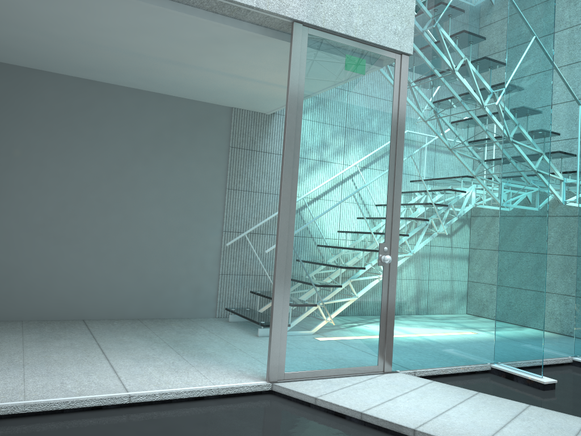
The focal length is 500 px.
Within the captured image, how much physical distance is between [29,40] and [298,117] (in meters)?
1.97

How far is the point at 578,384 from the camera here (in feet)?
11.2

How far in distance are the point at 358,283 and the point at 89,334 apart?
6.55 feet

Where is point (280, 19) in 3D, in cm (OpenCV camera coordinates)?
(-6, -104, 288)

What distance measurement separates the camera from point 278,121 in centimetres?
506

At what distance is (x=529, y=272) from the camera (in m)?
3.43

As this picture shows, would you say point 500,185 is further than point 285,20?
Yes

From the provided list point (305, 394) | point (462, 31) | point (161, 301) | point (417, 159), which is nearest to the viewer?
point (305, 394)

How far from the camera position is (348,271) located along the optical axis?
3.04 meters

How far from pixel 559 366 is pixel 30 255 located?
426cm

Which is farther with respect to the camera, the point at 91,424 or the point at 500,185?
the point at 500,185

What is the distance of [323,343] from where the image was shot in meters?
2.94

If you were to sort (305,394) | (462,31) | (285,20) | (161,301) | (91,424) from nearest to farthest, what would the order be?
(91,424) < (305,394) < (285,20) < (462,31) < (161,301)

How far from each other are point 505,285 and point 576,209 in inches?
43.4

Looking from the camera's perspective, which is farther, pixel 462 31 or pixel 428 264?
pixel 462 31

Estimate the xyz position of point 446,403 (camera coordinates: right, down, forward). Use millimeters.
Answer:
(807, 1053, 2606)

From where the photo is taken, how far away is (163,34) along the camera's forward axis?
313cm

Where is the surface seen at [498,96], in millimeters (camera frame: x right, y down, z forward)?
(1535, -770, 3712)

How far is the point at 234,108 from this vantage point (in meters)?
4.83

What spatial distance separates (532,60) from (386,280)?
1907 millimetres

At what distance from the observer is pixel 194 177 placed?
464 cm

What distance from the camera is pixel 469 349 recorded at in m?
3.50

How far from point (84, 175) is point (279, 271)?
2248mm
